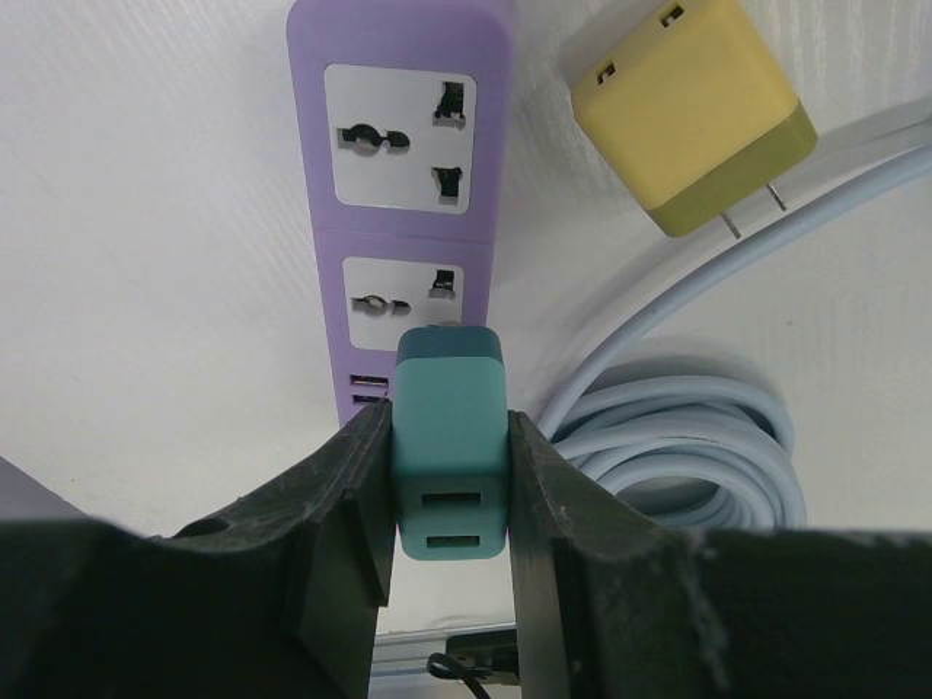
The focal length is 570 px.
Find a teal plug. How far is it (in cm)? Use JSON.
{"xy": [452, 469], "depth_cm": 12.2}
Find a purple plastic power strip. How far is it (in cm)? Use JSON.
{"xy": [460, 37], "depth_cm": 11.9}
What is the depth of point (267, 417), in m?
0.255
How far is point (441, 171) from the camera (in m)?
0.139
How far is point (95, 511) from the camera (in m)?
0.329
